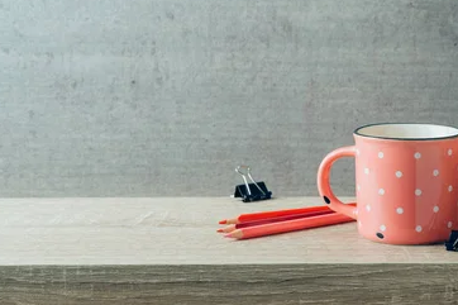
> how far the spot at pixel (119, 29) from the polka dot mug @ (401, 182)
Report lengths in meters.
The distance is about 0.329 m.
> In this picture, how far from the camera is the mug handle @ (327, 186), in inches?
About 37.5 in from the camera.
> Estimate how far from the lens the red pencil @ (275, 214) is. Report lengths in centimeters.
Roughly 97.9 cm from the viewpoint.
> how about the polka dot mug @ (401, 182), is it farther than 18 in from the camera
yes
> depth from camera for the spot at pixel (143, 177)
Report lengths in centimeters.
Looks like 110.2 cm.
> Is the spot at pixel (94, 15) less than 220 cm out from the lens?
yes
